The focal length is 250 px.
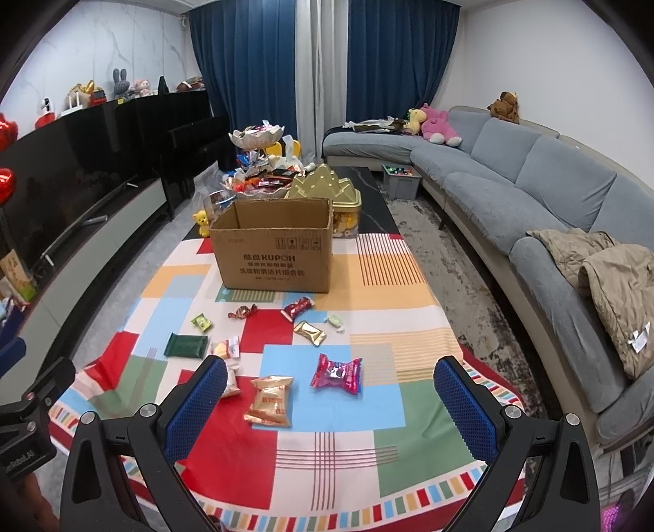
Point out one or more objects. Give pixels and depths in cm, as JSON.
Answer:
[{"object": "patchwork cloth", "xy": [286, 458], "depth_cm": 28.0}, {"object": "magenta packet", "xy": [337, 373], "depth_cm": 35.8}, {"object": "gold packet", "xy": [270, 400], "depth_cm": 31.5}]

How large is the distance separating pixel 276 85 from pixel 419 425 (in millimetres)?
2979

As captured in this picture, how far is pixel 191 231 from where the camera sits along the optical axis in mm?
746

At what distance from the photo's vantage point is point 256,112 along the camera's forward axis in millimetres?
2226

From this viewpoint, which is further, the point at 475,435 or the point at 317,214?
the point at 317,214

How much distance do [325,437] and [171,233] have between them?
1848 mm

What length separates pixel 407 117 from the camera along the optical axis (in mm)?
2300

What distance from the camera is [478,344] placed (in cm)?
86.8

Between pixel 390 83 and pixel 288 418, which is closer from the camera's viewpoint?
pixel 288 418

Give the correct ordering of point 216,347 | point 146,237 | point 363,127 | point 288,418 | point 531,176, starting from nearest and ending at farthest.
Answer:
point 288,418, point 216,347, point 531,176, point 146,237, point 363,127

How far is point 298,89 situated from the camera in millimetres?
2115

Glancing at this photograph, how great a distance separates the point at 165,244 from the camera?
1.471 meters

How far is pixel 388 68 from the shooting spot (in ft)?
6.516

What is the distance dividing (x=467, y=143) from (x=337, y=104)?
1.450 meters

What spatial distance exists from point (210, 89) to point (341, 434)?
327.8cm

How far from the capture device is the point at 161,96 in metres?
1.345

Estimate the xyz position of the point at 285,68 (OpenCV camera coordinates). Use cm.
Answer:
(-48.4, -226.3, 193.3)

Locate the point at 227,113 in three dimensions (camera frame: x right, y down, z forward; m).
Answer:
(-1.191, -1.927, 2.249)
